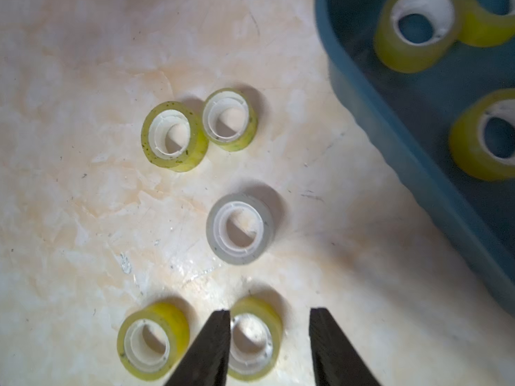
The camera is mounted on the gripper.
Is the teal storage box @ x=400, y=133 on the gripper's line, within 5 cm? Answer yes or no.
no
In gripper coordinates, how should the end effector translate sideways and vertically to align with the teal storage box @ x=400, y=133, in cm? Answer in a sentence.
It's 5.8 cm to the right and 6.5 cm up in the gripper's frame.
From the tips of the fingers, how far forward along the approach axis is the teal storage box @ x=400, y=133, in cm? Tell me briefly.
4.1 cm.
